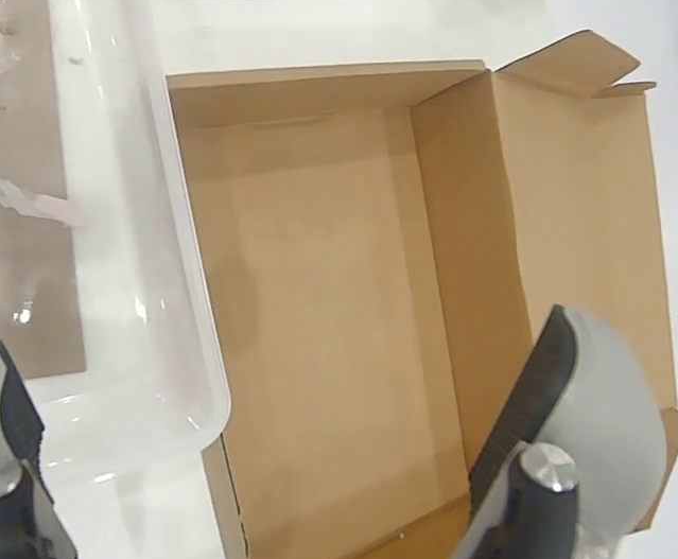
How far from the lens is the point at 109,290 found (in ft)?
0.906

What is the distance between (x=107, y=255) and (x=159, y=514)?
162 mm

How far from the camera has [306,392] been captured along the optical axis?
0.340 meters

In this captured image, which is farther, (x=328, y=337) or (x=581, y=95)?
(x=581, y=95)

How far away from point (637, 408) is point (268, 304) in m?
0.250

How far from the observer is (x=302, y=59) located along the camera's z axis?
1.139 feet

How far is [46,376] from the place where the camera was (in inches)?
10.12

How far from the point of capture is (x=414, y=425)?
15.29 inches

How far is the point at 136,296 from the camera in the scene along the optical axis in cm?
28.3

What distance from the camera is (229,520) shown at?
0.261 meters

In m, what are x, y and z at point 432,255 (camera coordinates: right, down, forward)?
(0.071, -0.018, 0.393)

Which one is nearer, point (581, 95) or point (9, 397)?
point (9, 397)

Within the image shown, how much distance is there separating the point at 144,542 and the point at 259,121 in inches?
10.63

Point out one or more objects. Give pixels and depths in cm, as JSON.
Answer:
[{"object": "pale pink strip", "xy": [35, 202], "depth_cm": 25.7}, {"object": "brown rectangular sheet", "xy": [9, 168], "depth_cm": 25.0}]

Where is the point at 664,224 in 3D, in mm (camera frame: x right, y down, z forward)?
(1088, -181, 1887)

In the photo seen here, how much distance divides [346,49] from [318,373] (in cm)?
22.3

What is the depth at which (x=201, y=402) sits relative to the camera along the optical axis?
0.693ft
